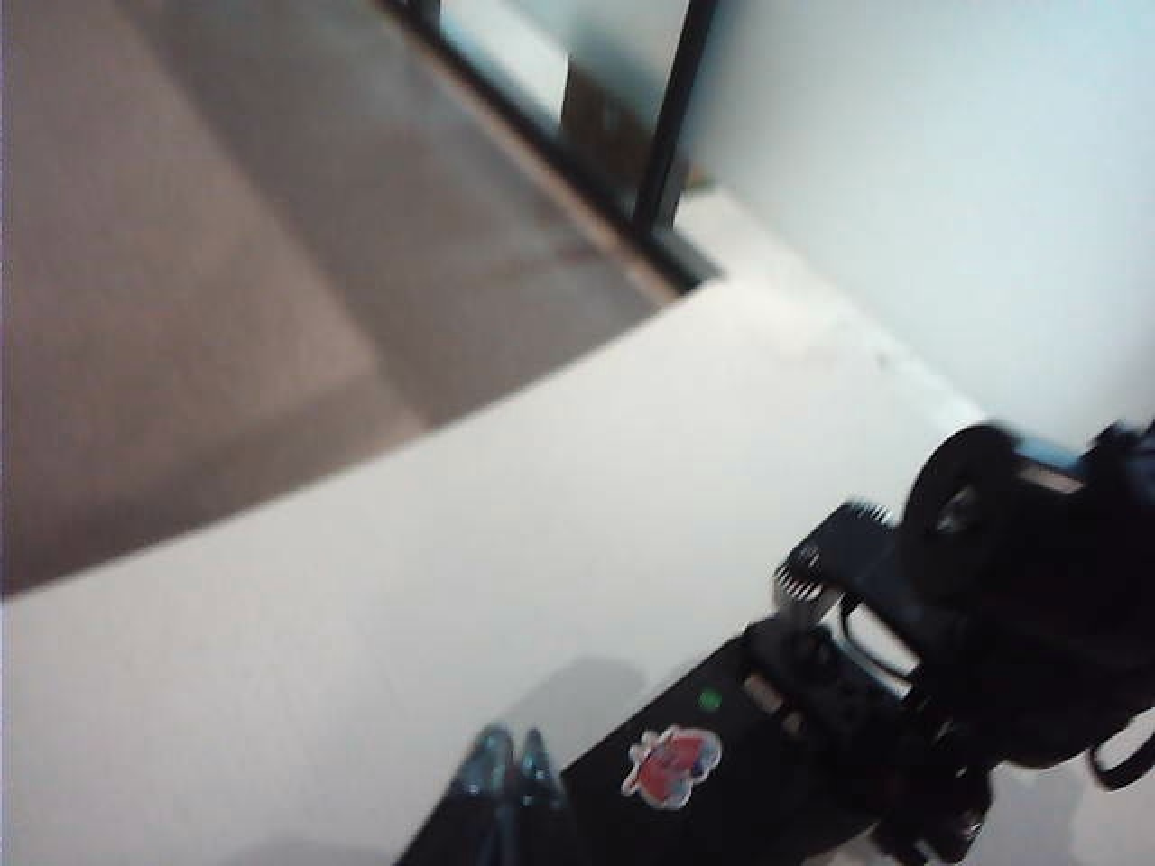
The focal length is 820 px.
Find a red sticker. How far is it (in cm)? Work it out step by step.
Pixel: (672, 762)
Edges: (662, 809), (680, 730)
Span in the image = √((680 - 662)² + (809 - 730)²) = 81 px
True span ≈ 3.7 cm
Distance = focal length · true span / span in the image = 820 · 3.7 / 81 = 37.5 cm
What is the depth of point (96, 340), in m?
1.458
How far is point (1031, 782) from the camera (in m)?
0.435
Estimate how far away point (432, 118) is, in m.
2.142
